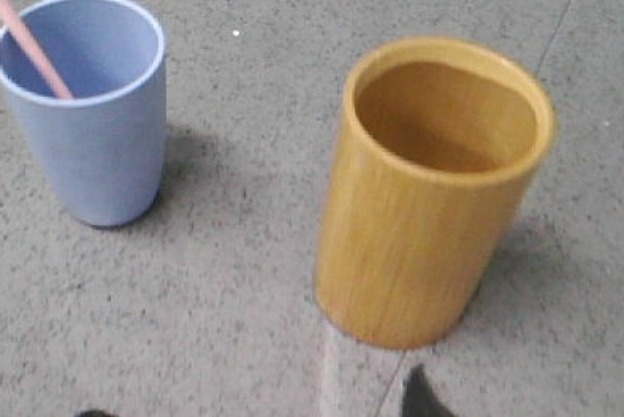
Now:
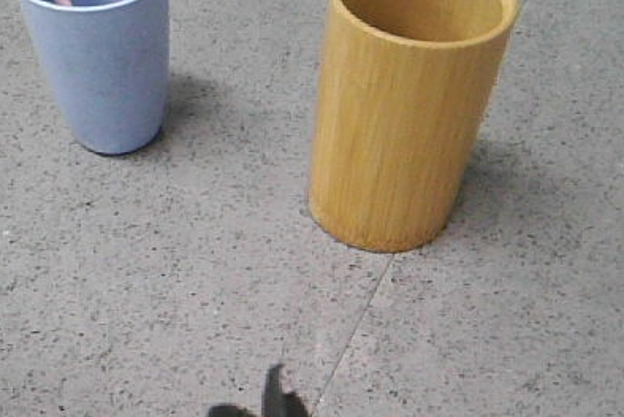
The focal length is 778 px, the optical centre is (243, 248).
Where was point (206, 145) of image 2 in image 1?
[206, 215]
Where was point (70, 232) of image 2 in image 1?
[59, 321]
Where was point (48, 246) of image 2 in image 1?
[35, 338]
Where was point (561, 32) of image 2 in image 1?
[588, 78]
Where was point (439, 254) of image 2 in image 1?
[454, 352]
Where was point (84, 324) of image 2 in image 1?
out of view
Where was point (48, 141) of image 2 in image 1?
[36, 210]
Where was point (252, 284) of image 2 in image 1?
[254, 387]
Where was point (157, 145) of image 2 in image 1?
[153, 214]
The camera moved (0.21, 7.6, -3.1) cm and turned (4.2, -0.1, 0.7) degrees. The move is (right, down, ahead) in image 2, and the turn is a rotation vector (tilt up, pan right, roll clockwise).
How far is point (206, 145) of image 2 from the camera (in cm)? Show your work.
In image 1: (206, 215)
Lens distortion: small
Corrected for the turn = (206, 215) rotated by (-4.2, 0.1, -0.7) degrees = (207, 273)
Shift in y = 273 - 145 = 128 px
Pixels from centre = 273 - 248 = 25 px
Depth = (focal length * move down - pixels from centre * move ahead) / shift = (778 * 7.6 - 25 * (-3.1)) / 128 = (5912.8 - (-77.5)) / 128 = 5990.3 / 128 = 46.8 cm
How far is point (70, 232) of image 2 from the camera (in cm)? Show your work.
In image 1: (59, 321)
Lens distortion: small
Corrected for the turn = (59, 321) rotated by (-4.2, 0.1, -0.7) degrees = (60, 381)
Shift in y = 381 - 232 = 149 px
Pixels from centre = 381 - 248 = 133 px
Depth = (focal length * move down - pixels from centre * move ahead) / shift = (778 * 7.6 - 133 * (-3.1)) / 149 = (5912.8 - (-412.3)) / 149 = 6325.1 / 149 = 42.5 cm
